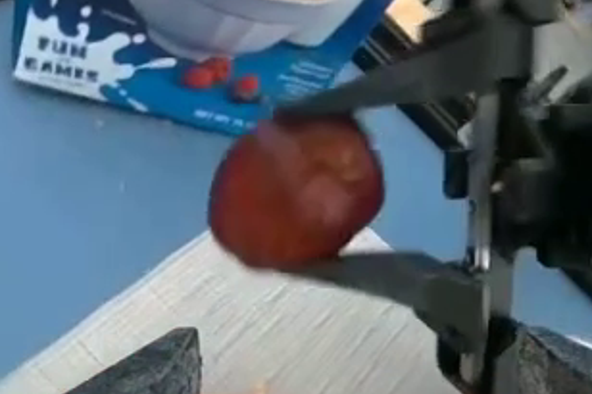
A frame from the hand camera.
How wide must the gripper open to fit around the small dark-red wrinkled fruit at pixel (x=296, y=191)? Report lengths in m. 0.067 meters
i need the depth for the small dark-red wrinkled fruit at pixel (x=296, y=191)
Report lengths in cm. 22.2 centimeters
